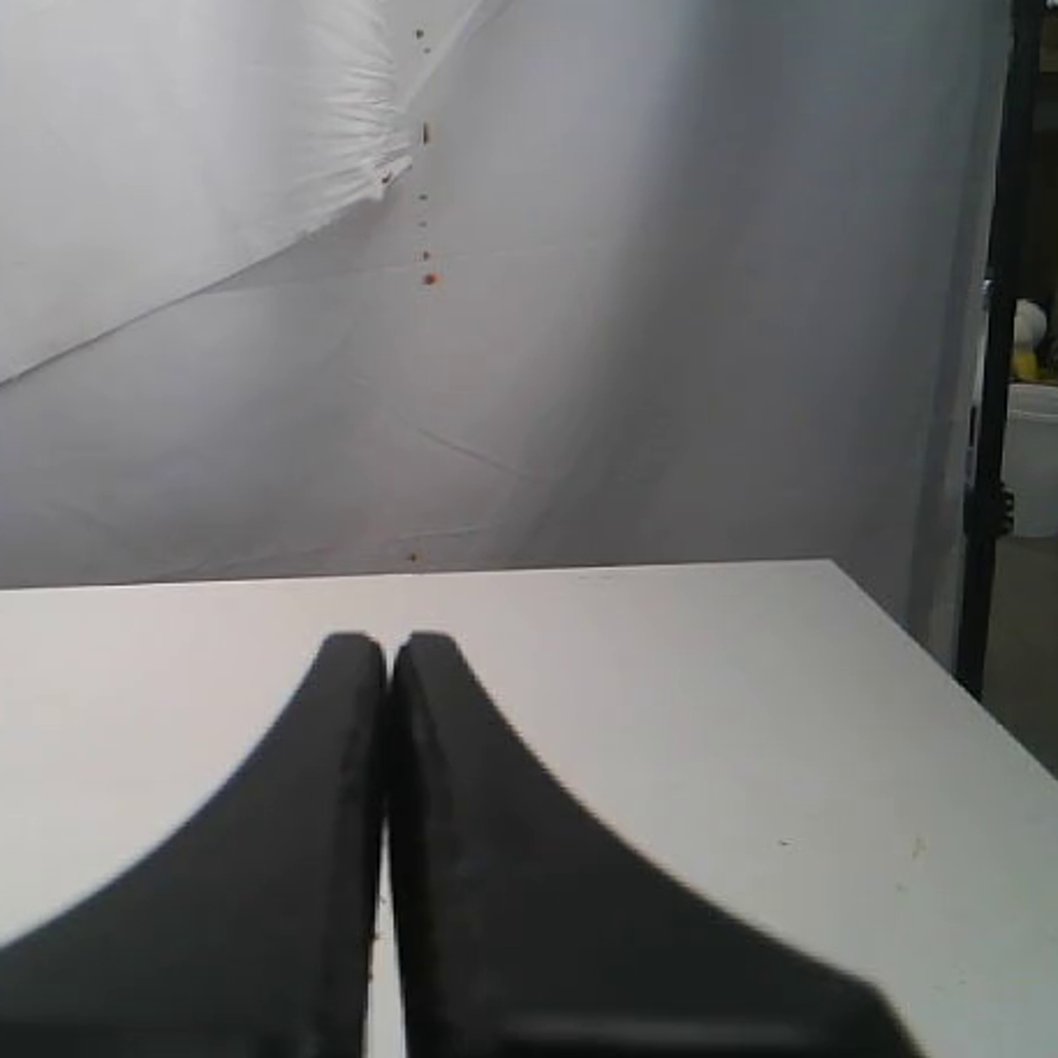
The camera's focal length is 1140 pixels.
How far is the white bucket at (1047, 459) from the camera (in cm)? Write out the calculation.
Actual size ≈ 33.0 cm
Opposite edges: (1043, 537), (1057, 388)
Apparent size = √((1057 - 1043)² + (537 - 388)²) = 150 px
Distance from the camera = focal length · actual size / apparent size = 1140 · 33.0 / 150 = 250.8 cm
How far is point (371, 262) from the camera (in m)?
0.94
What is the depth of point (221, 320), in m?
0.94
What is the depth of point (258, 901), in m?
0.07
